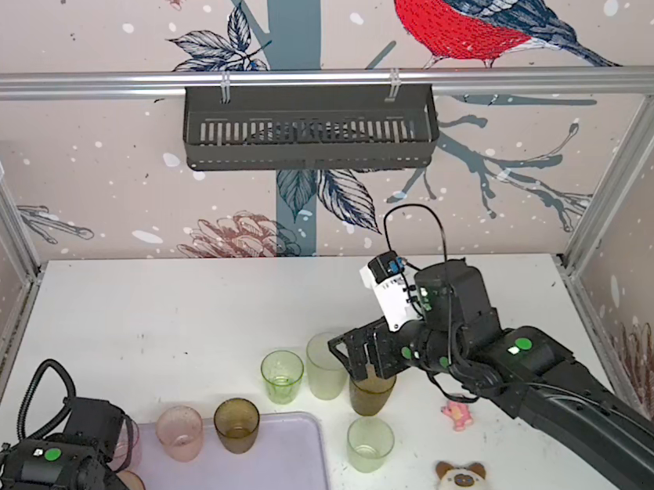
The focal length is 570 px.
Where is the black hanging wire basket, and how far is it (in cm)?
(225, 127), 95.3 cm
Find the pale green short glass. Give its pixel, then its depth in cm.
(369, 440), 94.1 cm
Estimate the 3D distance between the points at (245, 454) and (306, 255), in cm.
49.9
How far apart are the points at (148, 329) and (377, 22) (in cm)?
68.2
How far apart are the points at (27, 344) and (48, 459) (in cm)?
60.4
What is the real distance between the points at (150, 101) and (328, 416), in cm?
62.8
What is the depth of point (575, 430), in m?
0.507
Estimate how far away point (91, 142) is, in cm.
105.8
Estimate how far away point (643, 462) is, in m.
0.466
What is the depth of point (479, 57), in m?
0.943
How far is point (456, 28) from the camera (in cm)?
90.7
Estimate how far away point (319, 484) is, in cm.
90.5
